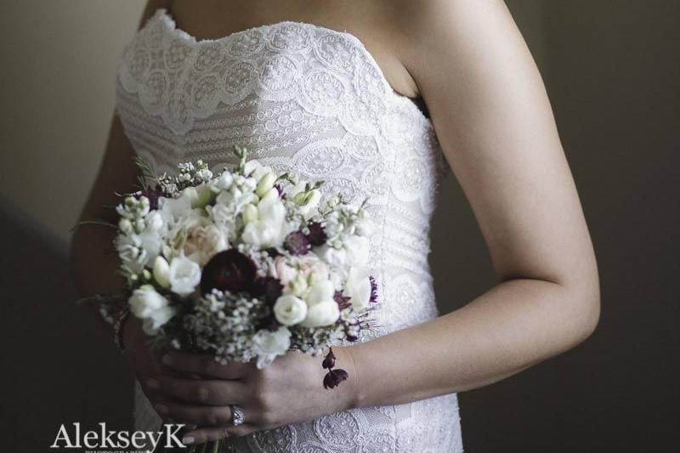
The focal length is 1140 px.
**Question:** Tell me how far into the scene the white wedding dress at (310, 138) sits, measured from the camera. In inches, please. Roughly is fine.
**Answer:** 47 in.

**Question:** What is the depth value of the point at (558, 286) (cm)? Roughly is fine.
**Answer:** I'd say 116 cm.

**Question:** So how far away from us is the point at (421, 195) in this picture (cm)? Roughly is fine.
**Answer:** Estimated at 125 cm.

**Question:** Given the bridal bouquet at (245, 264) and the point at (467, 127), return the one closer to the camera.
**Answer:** The nearer one is the bridal bouquet at (245, 264).

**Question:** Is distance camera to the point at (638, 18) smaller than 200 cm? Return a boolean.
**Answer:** True

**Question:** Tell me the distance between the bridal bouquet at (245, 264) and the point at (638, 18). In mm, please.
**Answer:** Looks like 756 mm.

